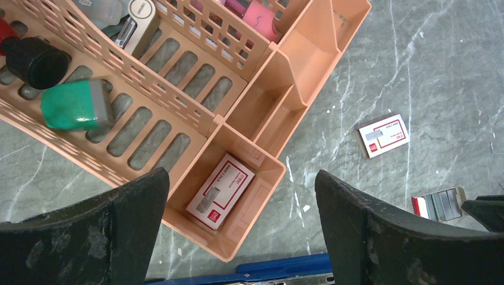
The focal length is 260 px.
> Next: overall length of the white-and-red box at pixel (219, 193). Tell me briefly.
The longest measurement of the white-and-red box at pixel (219, 193) is around 0.070m.
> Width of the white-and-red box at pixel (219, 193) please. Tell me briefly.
Edge to edge, the white-and-red box at pixel (219, 193) spans 0.037m.
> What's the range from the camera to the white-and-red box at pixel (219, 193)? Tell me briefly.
The camera is separated from the white-and-red box at pixel (219, 193) by 0.257m.
